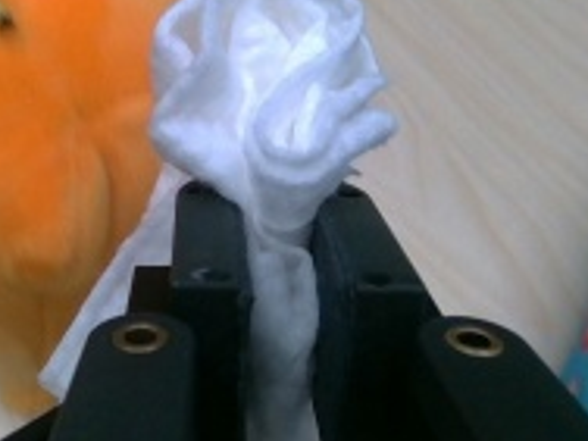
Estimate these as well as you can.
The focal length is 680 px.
* **depth of the bunched white wipe at (264, 111):** 0.089 meters
* **nearer of the surface at (370, 329) and the surface at (511, 314):** the surface at (370, 329)
* **the surface at (495, 120) camera range:** 0.280 meters
* **farther from lens, the surface at (511, 383) or the surface at (295, 120):** the surface at (295, 120)
* **direct distance the bunched white wipe at (264, 111)–the surface at (511, 314):** 0.175 meters
* **depth to the surface at (301, 92):** 0.090 meters
